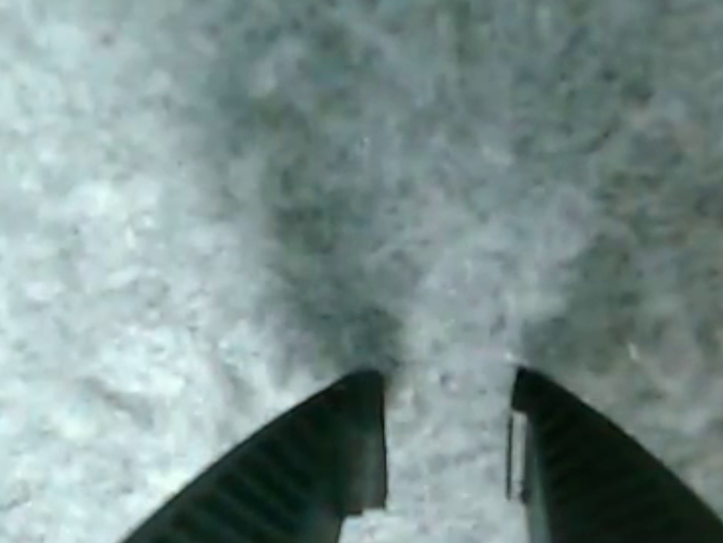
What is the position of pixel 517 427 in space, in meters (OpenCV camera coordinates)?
(0.021, 0.021, 0.118)

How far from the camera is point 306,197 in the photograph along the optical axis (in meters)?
0.098

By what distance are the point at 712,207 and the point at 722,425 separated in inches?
1.66

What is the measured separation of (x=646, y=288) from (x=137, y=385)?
2.61 inches

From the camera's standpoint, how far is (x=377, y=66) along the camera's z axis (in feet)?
0.285

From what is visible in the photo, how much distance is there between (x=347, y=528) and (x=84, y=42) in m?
0.088

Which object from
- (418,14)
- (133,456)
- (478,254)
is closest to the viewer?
(418,14)

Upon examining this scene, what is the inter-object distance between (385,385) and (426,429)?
0.011 m

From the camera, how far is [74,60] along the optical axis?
87 millimetres

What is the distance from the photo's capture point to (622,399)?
4.78 inches

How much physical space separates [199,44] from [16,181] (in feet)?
0.087

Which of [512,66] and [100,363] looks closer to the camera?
[512,66]

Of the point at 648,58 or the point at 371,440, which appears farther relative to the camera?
the point at 371,440

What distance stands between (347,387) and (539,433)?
25 millimetres

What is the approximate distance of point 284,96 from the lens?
8.9cm

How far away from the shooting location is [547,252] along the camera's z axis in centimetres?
10.3

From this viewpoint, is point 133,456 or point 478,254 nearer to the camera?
point 478,254

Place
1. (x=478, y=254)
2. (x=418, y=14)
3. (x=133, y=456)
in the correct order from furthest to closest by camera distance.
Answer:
(x=133, y=456) > (x=478, y=254) > (x=418, y=14)

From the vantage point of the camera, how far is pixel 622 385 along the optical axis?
0.392 feet

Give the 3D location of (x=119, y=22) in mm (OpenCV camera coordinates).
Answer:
(-22, -23, 84)

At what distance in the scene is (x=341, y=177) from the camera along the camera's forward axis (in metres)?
0.096

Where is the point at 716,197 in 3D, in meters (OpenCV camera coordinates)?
(0.040, -0.008, 0.097)

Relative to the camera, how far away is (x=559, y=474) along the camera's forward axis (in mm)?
99
